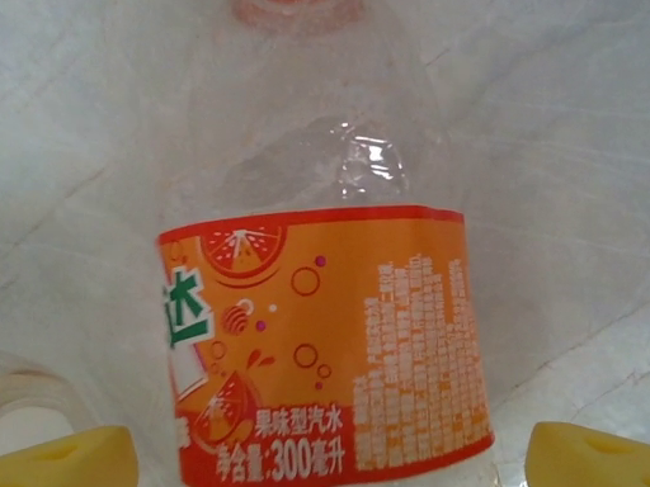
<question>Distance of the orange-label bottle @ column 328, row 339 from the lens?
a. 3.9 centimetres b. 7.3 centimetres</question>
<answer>b.</answer>
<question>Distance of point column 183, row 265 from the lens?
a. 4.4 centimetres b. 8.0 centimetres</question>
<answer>b.</answer>
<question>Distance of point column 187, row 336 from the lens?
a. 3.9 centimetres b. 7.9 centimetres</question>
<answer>b.</answer>
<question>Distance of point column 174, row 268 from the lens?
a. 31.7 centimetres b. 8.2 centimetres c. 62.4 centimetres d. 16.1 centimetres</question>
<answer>b.</answer>
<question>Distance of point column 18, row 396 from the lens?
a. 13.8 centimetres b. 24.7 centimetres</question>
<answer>a.</answer>
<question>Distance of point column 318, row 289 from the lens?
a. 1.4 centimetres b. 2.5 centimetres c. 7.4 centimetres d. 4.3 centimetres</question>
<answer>c.</answer>
